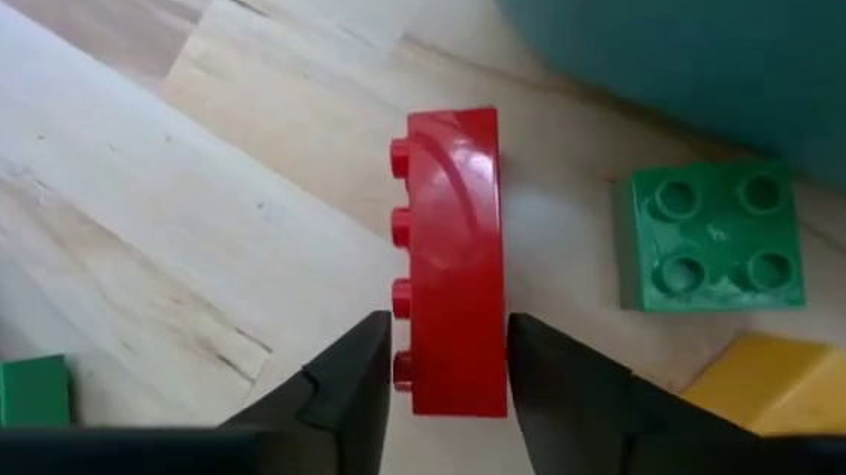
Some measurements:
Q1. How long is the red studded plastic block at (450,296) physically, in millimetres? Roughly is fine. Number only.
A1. 63

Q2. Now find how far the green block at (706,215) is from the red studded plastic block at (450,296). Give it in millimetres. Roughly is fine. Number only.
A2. 56

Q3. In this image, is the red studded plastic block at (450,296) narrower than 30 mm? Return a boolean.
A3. true

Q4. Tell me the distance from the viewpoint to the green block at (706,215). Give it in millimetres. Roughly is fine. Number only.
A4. 101

